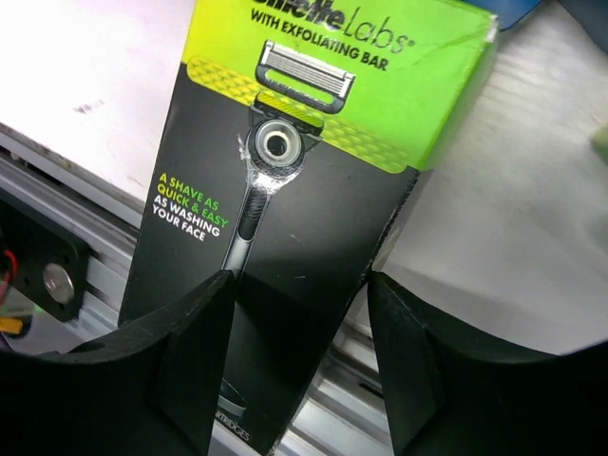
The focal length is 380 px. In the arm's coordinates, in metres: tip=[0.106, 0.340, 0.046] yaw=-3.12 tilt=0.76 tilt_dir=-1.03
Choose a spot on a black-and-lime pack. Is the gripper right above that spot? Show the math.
Black-and-lime pack: pixel (313, 106)
Where the gripper would land: (294, 273)
Error right in the image ≈ 0.014 m
Error up in the image ≈ 0.063 m
Image right, in the arm's axes = (cos(yaw), sin(yaw)) = (cos(-3.12), sin(-3.12)) = (-1.000, -0.022)
Image up, in the arm's axes = (-sin(yaw), cos(yaw)) = (0.022, -1.000)
Move = error right × image right + error up × image up = 0.014 × (-1.000, -0.022) + 0.063 × (0.022, -1.000) = (-0.013, -0.063) m
New position = tip + move = (0.106, 0.340) + (-0.013, -0.063) = (0.093, 0.277) m
Length of the move = √((-0.013)² + (-0.063)²) = 0.064 m
Lined up (within 0.02 m)? 0.064 ≥ 0.02, so no
